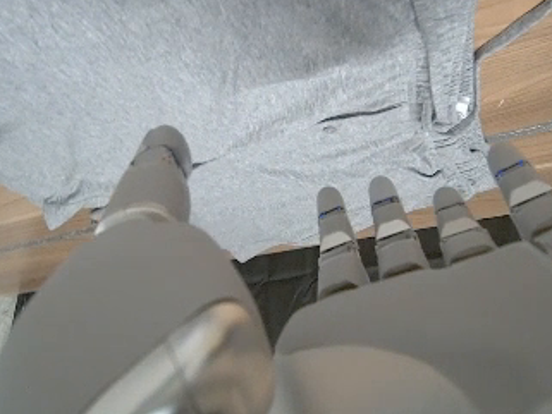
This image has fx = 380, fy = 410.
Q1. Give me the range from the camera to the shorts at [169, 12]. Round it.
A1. 24 centimeters or so.

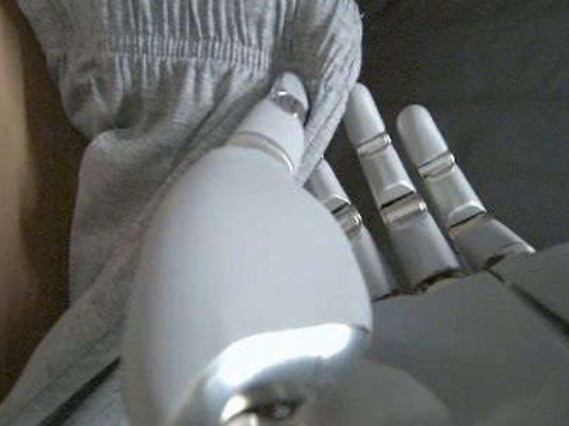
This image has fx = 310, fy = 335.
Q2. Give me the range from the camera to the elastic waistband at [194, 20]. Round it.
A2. 14 centimeters or so.

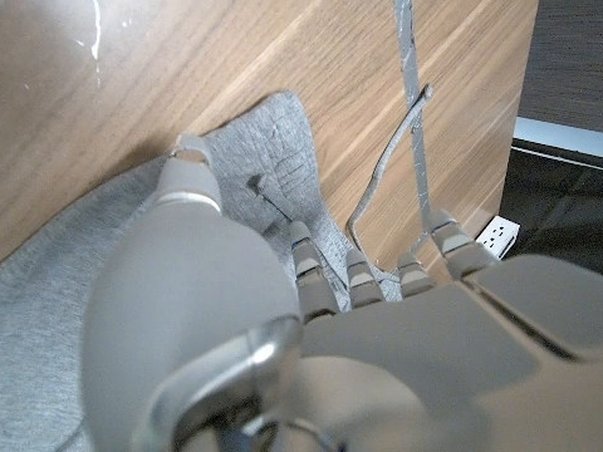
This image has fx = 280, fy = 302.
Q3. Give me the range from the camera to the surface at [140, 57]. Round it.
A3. 14 centimeters or so.

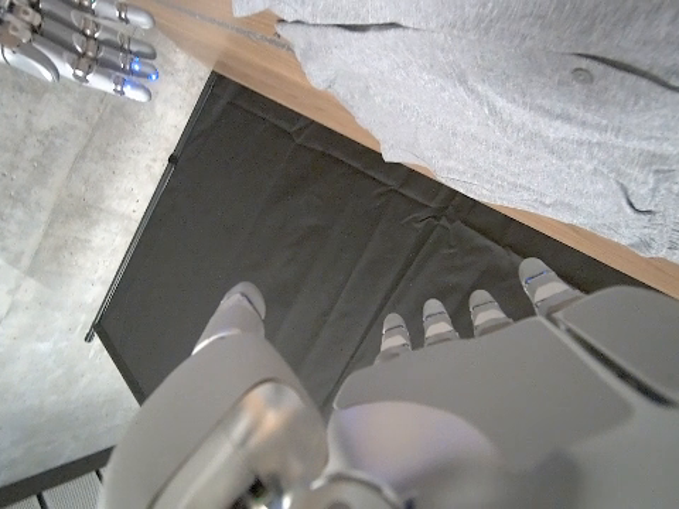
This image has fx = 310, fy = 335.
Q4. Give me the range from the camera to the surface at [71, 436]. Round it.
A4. 129 centimeters or so.

